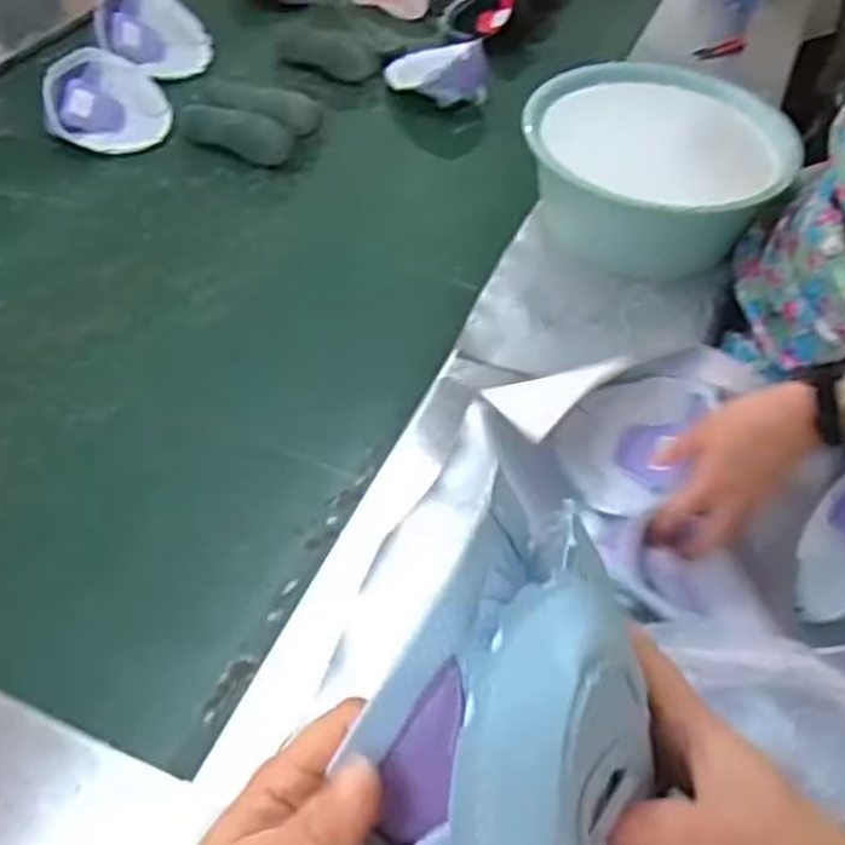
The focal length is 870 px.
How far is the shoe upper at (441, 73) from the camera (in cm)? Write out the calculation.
Edge pixels: (384, 81), (487, 61)
Actual size ≈ 14.8 cm
Apparent size = √((487 − 384)² + (81 − 61)²) = 105 px
Distance from the camera = focal length × actual size ÷ apparent size = 870 × 14.8 ÷ 105 = 122.6 cm
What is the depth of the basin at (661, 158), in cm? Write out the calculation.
Edge pixels: (527, 146), (803, 146)
Actual size ≈ 32.6 cm
Apparent size = 803 − 527 = 276 px
Distance from the camera = focal length × actual size ÷ apparent size = 870 × 32.6 ÷ 276 = 102.8 cm
